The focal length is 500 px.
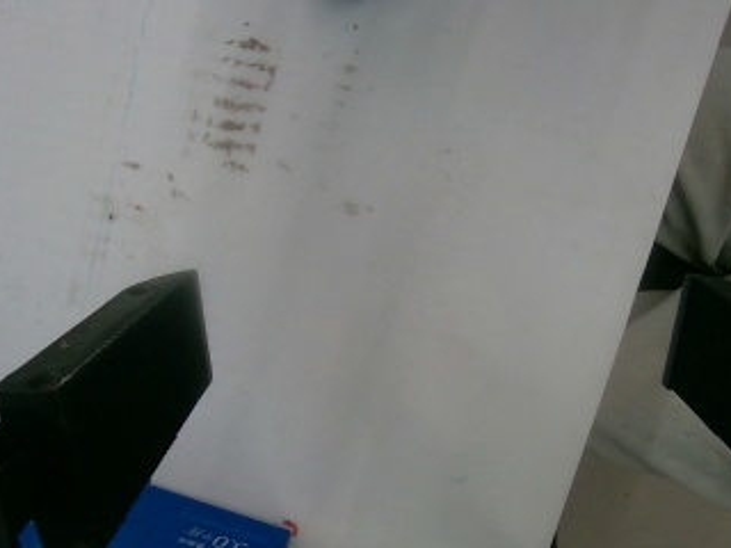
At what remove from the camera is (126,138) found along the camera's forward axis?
282mm

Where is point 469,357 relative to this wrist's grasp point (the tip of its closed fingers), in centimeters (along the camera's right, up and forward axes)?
(4.3, -3.9, 15.9)

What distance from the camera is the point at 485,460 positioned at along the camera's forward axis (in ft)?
0.902

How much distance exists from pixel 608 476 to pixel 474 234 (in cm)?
85.9

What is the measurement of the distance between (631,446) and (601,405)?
4.0 centimetres

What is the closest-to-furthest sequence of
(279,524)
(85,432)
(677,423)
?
(85,432) → (279,524) → (677,423)

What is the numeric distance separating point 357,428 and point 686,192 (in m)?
0.338

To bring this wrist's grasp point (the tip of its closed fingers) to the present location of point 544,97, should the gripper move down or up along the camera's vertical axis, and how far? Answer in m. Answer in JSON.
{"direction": "up", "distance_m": 0.102}

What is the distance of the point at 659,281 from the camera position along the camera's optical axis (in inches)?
18.59

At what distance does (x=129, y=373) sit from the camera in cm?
7.1

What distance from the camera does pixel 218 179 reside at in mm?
279

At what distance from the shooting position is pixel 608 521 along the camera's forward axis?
0.921 m

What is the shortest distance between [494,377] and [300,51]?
20.8cm

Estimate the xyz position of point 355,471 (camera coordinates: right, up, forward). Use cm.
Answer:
(-0.6, -11.2, 28.2)

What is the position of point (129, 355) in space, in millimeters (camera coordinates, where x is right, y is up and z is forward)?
(-33, -11, 71)

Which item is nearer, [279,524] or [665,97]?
[665,97]

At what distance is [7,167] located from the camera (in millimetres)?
290

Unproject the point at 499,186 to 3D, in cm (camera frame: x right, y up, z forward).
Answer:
(7.2, 4.7, 26.5)

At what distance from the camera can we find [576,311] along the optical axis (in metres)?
0.265

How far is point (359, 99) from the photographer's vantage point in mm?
269

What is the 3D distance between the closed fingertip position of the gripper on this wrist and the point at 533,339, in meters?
0.176

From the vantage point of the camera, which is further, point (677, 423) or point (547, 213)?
point (677, 423)

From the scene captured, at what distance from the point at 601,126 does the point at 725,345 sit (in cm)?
21.4

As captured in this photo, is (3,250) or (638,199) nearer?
(638,199)

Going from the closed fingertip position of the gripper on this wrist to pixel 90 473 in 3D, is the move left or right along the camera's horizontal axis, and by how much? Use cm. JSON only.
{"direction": "left", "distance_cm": 5.0}

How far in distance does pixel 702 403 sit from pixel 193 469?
0.277 m

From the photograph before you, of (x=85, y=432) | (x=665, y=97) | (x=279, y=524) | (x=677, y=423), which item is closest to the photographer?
(x=85, y=432)
